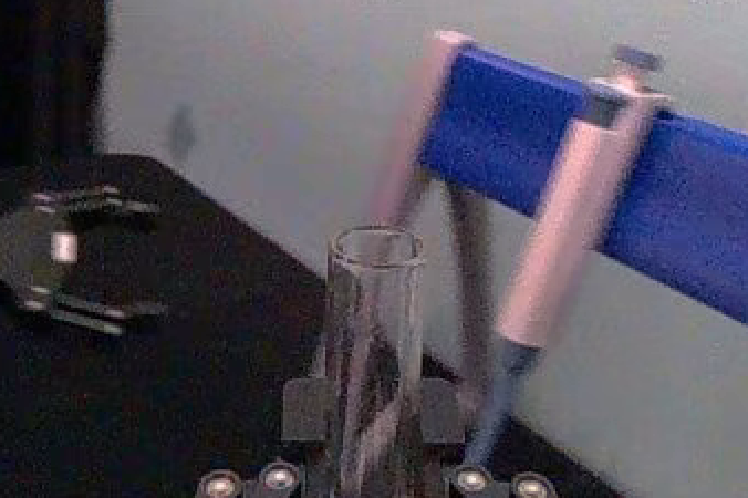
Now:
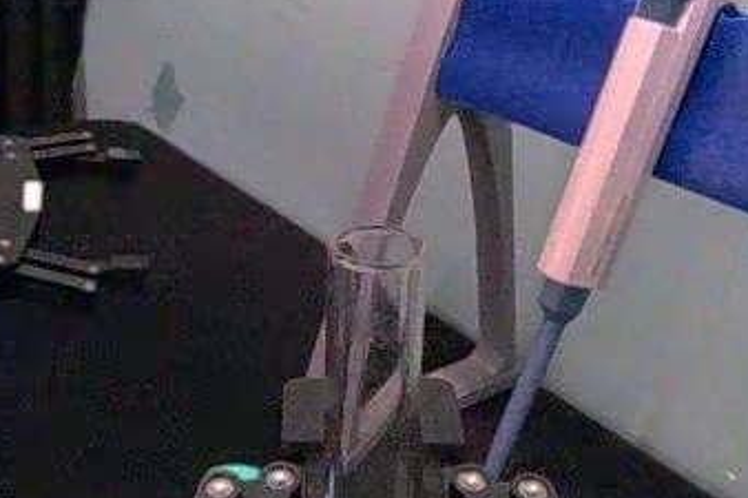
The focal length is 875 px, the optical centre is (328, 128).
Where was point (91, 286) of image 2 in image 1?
[118, 330]
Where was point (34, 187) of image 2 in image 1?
[65, 238]
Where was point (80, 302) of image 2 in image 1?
[107, 342]
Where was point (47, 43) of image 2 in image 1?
[71, 81]
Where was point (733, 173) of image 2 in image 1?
[661, 253]
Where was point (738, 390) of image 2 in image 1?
[688, 430]
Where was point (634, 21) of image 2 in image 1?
[577, 123]
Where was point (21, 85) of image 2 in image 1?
[45, 120]
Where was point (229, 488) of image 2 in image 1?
on the gripper
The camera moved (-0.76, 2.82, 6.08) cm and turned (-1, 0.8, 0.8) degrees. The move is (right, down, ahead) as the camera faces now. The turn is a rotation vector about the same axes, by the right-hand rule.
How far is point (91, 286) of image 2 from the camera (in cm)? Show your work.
Same point in image 1: (118, 330)
Lens distortion: small
Corrected for the turn = (118, 330) rotated by (1, -0.8, -0.8) degrees = (109, 318)
Disparity in y = 318 - 286 = 32 px
Pixels from centre = 318 - 128 = 190 px
Depth = (focal length × move down - pixels from centre × move ahead) / disparity = (875 × 2.82 - 190 × 6.08) / 32 = (2467.5 - 1155.2) / 32 = 1312.3 / 32 = 41.0 cm
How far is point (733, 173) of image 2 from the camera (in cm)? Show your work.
Same point in image 1: (661, 253)
Lens distortion: small
Corrected for the turn = (661, 253) rotated by (1, -0.8, -0.8) degrees = (648, 232)
Disparity in x = 648 - 733 = -85 px
Pixels from centre = 648 - 328 = 320 px
Depth = (focal length × move right - pixels from centre × move ahead) / disparity = (875 × (-0.76) - 320 × 6.08) / (-85) = (-665 - 1945.6) / (-85) = -2610.6 / (-85) = 30.7 cm
